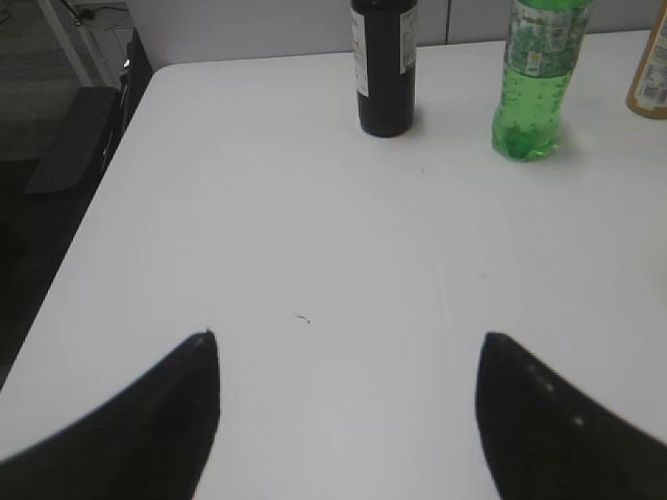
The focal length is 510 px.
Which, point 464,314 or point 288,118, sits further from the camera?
point 288,118

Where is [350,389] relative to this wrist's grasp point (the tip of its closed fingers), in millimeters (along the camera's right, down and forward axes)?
(8, 76, 239)

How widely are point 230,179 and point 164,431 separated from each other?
0.448 meters

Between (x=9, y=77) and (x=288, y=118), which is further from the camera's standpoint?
(x=9, y=77)

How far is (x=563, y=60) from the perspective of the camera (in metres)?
0.415

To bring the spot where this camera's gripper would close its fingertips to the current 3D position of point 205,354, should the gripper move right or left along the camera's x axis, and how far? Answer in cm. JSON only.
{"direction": "left", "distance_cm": 2.9}

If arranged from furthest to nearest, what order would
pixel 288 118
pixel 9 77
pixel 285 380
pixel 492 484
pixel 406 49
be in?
pixel 9 77
pixel 288 118
pixel 406 49
pixel 285 380
pixel 492 484

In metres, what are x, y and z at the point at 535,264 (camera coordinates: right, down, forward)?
(0.161, 0.024, 0.416)

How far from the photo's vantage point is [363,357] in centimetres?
37.4

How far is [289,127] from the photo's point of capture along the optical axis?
0.571m

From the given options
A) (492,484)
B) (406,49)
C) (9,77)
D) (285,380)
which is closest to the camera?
(492,484)

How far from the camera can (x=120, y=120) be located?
0.671 metres

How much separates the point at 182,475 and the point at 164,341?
0.320m

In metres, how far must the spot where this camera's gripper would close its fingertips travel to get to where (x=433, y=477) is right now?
0.236

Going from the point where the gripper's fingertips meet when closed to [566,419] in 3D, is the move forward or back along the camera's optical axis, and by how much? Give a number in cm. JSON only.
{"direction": "back", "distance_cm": 3.8}

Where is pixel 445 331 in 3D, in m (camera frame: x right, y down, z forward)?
(0.081, 0.073, 0.383)

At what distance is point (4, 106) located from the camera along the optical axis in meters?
2.008

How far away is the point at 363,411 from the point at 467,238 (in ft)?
0.585

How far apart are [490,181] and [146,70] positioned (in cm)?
48.9

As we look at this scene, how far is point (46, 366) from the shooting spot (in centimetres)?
38.7

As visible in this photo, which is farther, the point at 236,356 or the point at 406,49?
the point at 406,49

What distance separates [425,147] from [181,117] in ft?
0.932

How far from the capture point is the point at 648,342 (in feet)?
1.187

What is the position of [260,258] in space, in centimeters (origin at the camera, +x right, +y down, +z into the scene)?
(-6.7, 2.1, 44.5)

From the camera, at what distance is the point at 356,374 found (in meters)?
0.366

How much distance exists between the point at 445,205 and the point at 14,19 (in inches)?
112.40

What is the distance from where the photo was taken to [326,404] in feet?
1.158
